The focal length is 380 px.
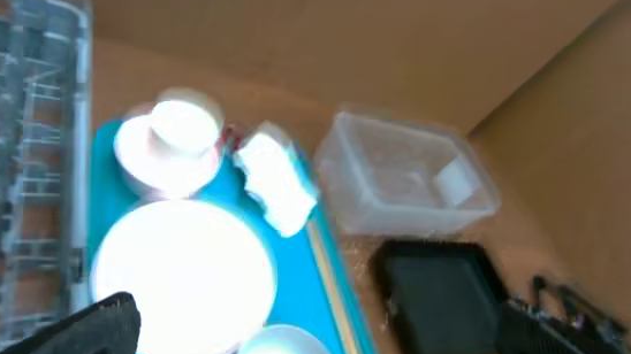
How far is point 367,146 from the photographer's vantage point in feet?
2.26

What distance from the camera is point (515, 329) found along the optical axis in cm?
8.6

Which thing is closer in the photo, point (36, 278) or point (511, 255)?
point (36, 278)

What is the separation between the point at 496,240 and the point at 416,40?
1.513ft

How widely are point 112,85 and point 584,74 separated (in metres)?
1.01

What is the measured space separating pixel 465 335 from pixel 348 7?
57.7cm

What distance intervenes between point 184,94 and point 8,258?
0.34 metres

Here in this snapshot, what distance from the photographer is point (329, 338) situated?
1.491 feet

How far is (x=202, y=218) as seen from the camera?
449 mm

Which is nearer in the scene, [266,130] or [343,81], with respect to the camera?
[266,130]

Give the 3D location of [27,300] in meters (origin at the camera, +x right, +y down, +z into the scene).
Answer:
(-0.250, 0.107, 0.322)

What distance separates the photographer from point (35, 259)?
1.088 ft

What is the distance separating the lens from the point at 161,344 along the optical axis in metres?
0.35

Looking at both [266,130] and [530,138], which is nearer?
[266,130]

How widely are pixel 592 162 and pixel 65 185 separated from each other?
1035 millimetres

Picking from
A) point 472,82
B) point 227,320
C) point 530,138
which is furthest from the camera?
point 530,138

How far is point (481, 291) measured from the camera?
0.67 meters

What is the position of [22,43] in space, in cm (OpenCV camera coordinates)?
(-35.0, -16.0, 44.6)

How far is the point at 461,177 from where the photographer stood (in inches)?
29.43

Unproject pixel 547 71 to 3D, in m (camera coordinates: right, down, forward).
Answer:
(0.602, -0.274, 0.960)

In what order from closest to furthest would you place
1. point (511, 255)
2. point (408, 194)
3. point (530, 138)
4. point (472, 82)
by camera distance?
point (408, 194) < point (511, 255) < point (472, 82) < point (530, 138)

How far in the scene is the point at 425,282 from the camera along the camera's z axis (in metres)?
0.60

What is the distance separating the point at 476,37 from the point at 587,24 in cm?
29.7
